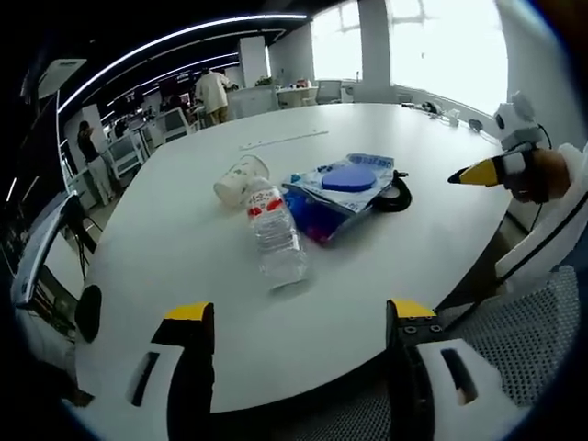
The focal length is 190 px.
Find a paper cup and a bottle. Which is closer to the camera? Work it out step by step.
Paper cup: pixel (231, 186), depth ≈ 29.4 cm
Bottle: pixel (285, 265), depth ≈ 20.3 cm
Compare the depths: 20.3 < 29.4
Closer to the camera: bottle
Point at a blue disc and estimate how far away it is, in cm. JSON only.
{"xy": [354, 178], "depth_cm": 28.4}
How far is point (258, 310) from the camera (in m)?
0.187
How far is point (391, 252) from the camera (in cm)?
22.9
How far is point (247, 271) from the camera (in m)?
0.225
